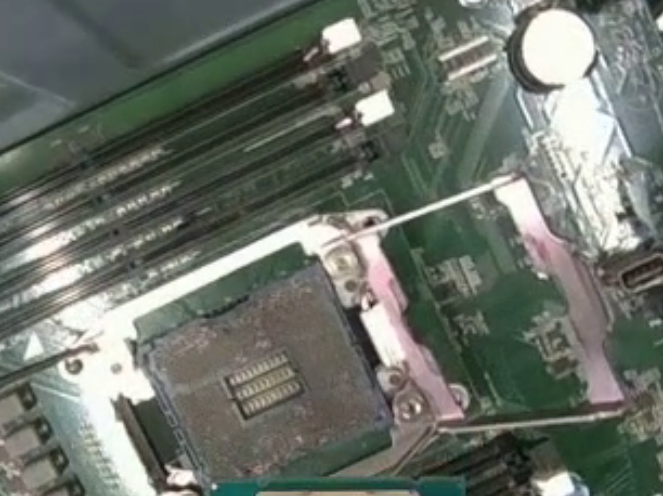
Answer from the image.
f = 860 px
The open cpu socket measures 2.2 inches across.
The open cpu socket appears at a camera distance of 9.7 inches.
